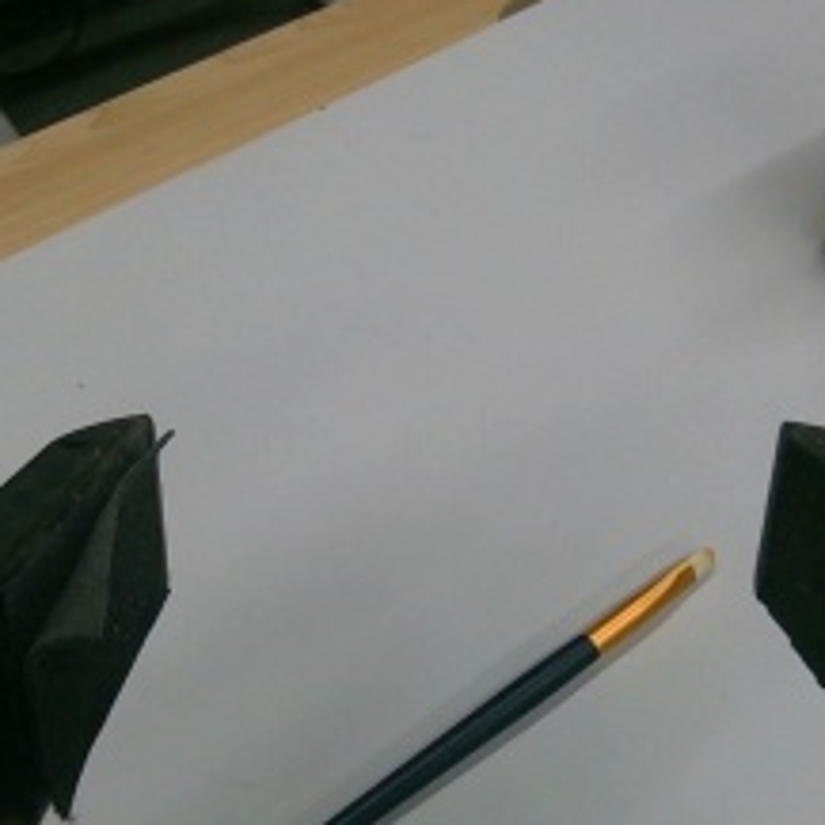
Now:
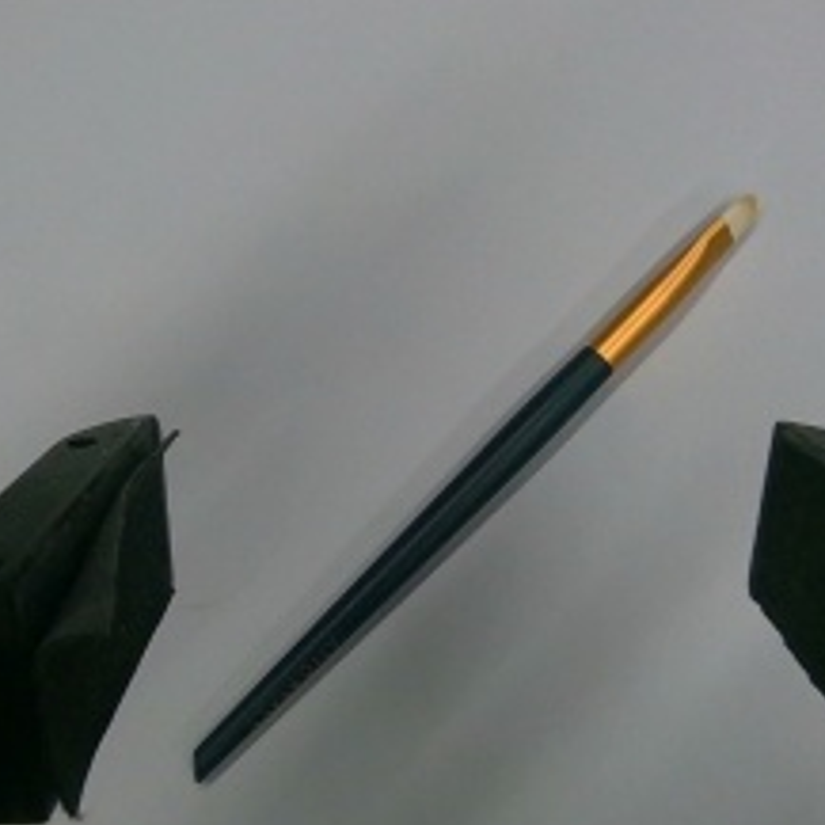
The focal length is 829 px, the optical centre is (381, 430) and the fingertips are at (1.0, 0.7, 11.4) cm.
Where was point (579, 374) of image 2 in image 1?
[573, 653]
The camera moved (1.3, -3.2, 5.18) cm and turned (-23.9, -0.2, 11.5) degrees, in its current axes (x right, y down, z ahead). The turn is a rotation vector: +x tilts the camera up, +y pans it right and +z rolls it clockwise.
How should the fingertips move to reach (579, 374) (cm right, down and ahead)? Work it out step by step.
Match in image 1: (573, 653)
Lens distortion: small
Without the rotation = (573, 653) rotated by (23.9, 0.2, -11.5) degrees = (579, 261)
Shift in y = 261 - 374 = -113 px
Pixels from centre = 261 - 430 = -169 px
Depth = (focal length · move down - pixels from centre · move ahead) / shift = (829 · (-3.2) - (-169) · 5.18) / (-113) = (-2652.8 - (-875.42)) / (-113) = -1777.38 / (-113) = 15.7 cm
Right of the camera = (x - centre x) · depth / focal length = (579 - 381) · 15.7 / 829 = 3.7 cm
Down from the camera = (y - centre y) · depth / focal length = (374 - 430) · 15.7 / 829 = -1.1 cm
Offset = (right, down, depth) - fingertips = (3.7, -1.1, 15.7) - (1.0, 0.7, 11.4) = (2.7, -1.8, 4.3) cm
Between the fingers? no
